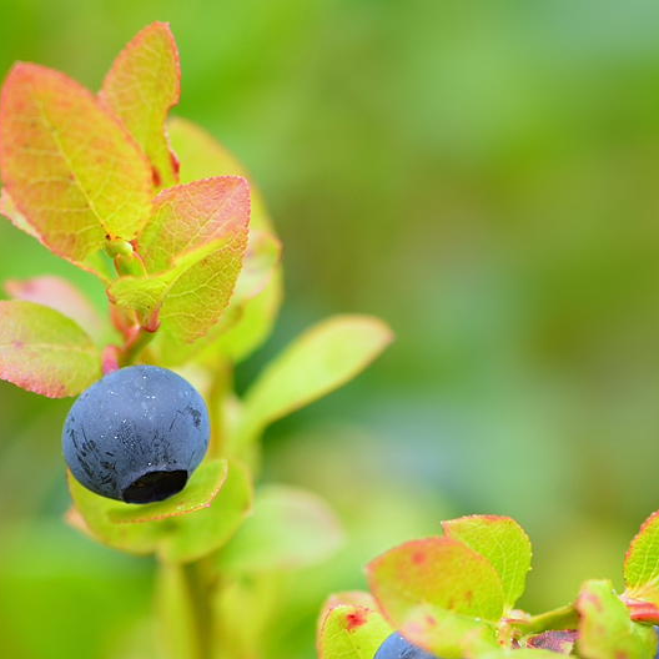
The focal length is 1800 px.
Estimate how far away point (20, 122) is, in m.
0.111
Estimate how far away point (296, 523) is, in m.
0.140
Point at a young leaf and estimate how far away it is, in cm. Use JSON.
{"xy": [69, 164], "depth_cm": 11.3}
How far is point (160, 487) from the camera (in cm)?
11.7
